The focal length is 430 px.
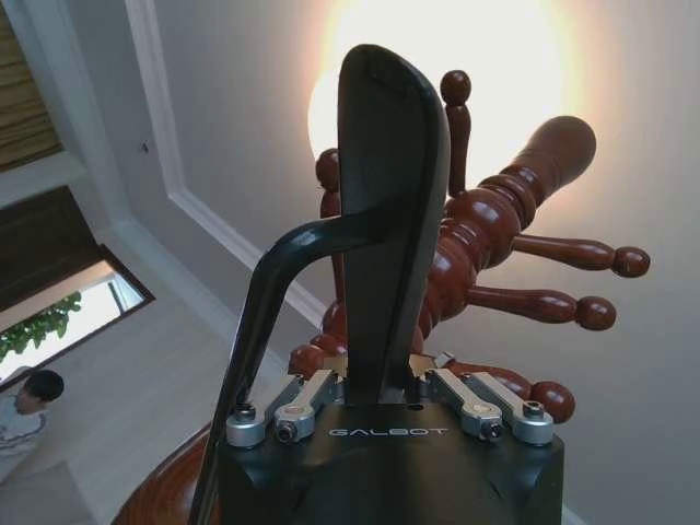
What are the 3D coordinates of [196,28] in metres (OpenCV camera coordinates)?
(-0.813, -1.247, 2.231)

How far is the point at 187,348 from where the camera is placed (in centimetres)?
380.3

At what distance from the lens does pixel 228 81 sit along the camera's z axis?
7.600 ft

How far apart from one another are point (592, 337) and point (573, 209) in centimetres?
56.0

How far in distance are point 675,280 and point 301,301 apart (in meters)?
2.193

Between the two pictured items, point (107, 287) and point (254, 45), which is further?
point (107, 287)

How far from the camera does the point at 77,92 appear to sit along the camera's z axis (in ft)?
10.435

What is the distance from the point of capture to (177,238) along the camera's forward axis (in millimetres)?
3878

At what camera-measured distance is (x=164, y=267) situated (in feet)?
13.955

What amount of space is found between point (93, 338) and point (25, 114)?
1.980 meters

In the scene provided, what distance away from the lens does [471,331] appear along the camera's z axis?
2139mm

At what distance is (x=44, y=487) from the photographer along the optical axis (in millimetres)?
2860

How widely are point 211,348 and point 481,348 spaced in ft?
8.389

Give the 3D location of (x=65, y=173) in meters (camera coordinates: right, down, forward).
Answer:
(-2.535, -0.837, 3.777)

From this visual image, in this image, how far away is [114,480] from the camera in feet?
10.060

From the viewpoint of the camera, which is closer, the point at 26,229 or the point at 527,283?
the point at 527,283

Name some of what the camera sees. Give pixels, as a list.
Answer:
- clothes hanger (383, 208)
